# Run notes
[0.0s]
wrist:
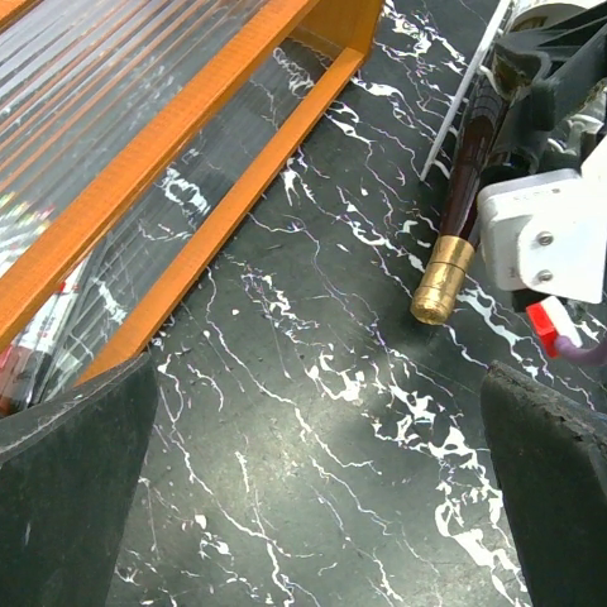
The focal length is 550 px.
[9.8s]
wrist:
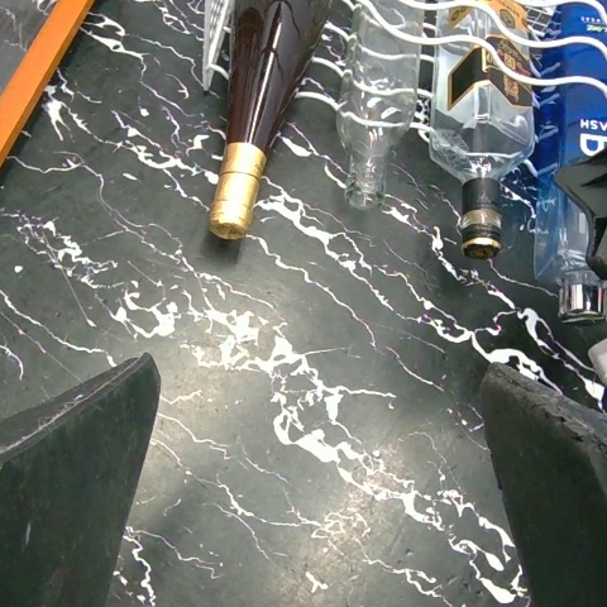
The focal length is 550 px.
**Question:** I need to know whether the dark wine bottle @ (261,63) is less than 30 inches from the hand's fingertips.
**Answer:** Yes.

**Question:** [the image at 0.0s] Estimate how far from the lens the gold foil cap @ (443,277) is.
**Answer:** Approximately 15.4 inches.

